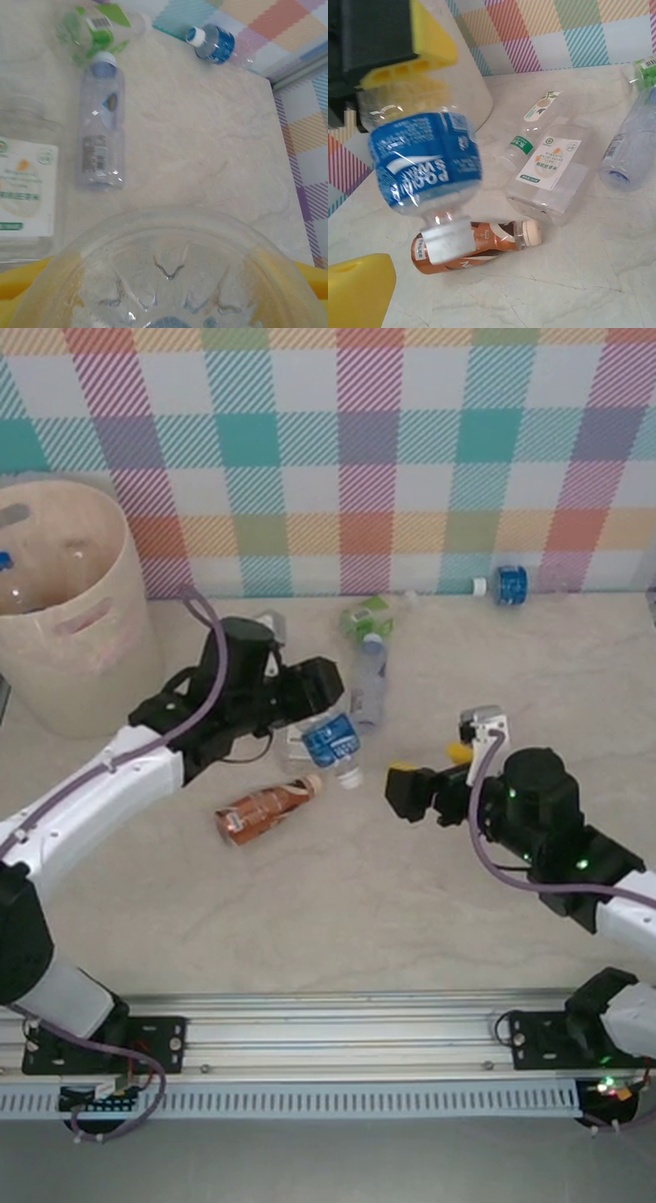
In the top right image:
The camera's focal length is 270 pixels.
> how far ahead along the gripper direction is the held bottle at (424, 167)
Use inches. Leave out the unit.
2.7
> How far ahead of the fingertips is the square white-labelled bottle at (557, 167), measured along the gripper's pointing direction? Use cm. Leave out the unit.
24.5
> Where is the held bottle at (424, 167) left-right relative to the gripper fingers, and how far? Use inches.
2.3 left
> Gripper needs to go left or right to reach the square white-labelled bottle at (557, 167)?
right
